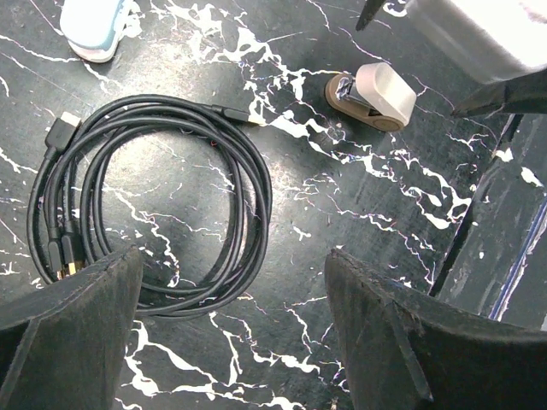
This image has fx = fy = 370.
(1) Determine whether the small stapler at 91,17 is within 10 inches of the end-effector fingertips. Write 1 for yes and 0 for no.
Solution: 1
